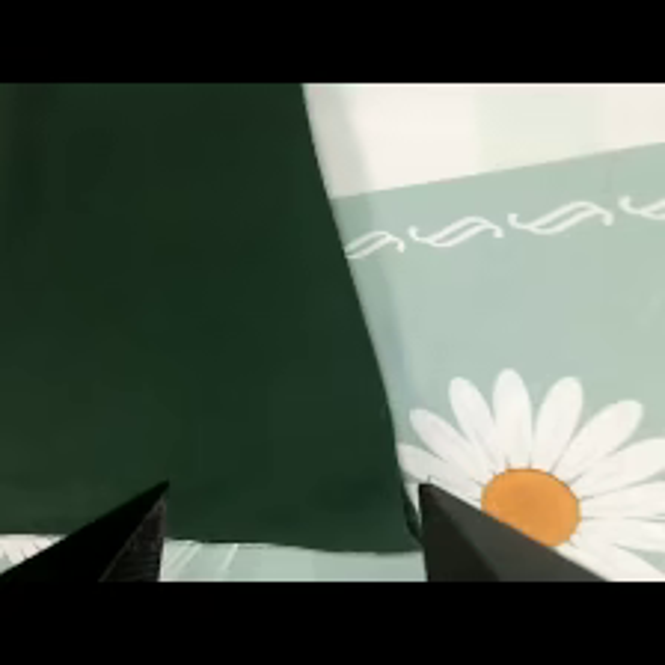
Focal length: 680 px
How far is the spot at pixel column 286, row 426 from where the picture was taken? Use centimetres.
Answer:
30.6 centimetres
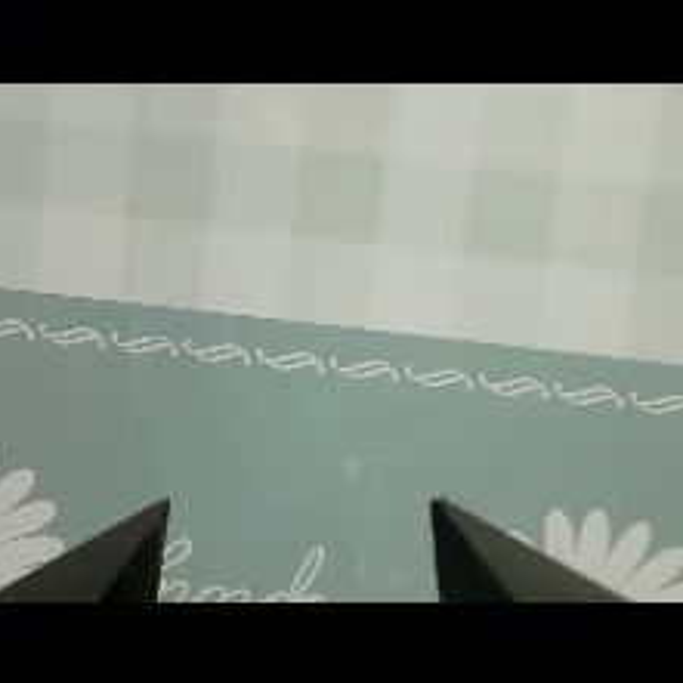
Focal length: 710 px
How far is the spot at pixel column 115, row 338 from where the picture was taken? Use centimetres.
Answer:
33.8 centimetres
